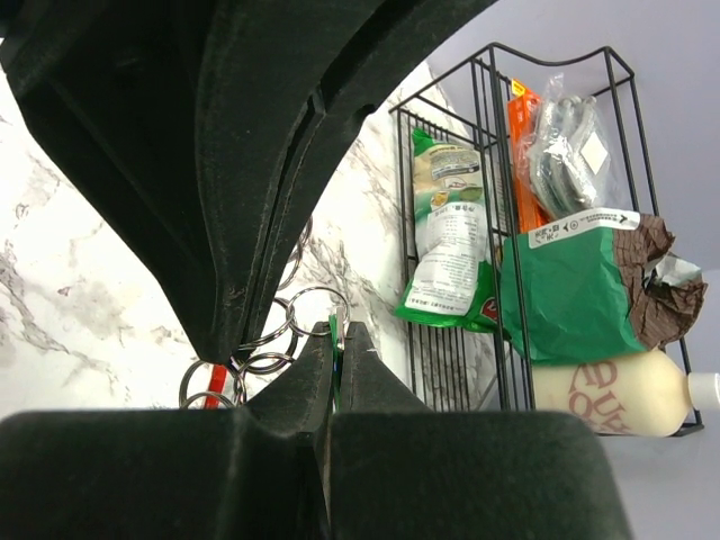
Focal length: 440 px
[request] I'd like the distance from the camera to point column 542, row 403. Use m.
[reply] 0.424 metres.
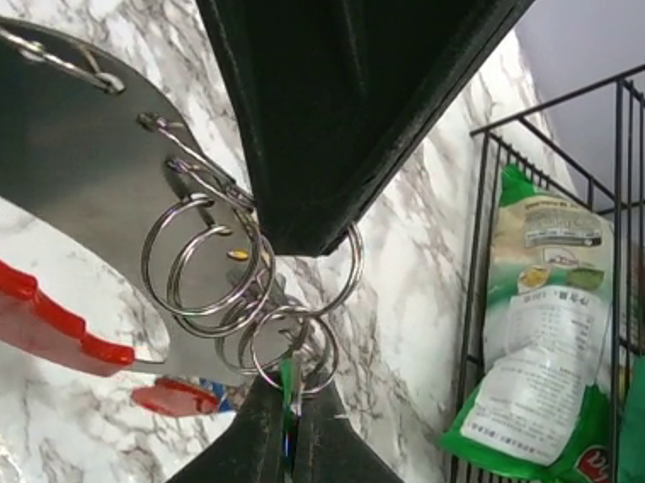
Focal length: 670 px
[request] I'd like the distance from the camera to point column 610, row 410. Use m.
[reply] 0.455 metres.
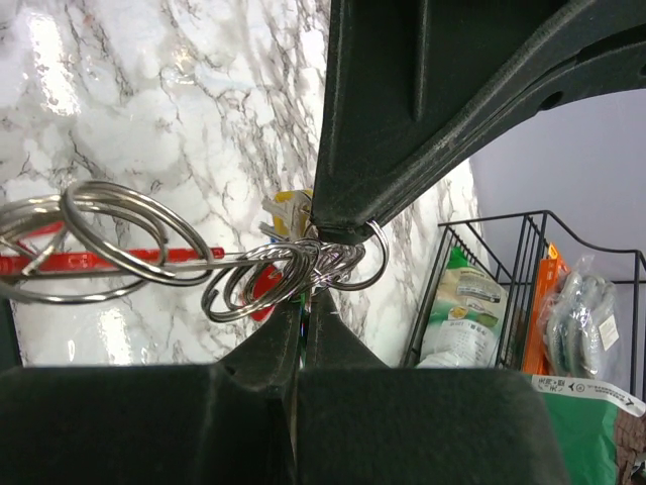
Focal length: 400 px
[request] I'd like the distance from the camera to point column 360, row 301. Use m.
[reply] 0.524 metres.
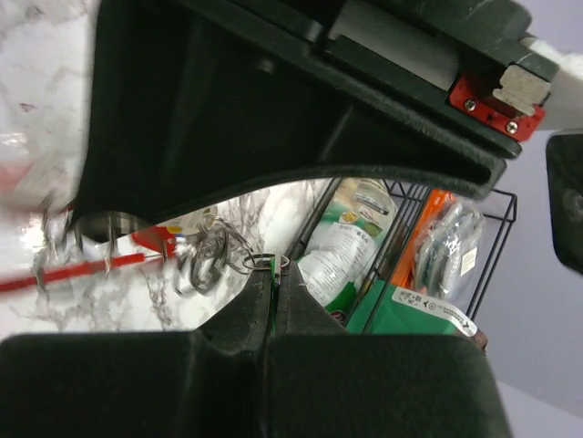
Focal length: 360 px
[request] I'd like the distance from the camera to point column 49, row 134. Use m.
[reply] 0.291 metres.
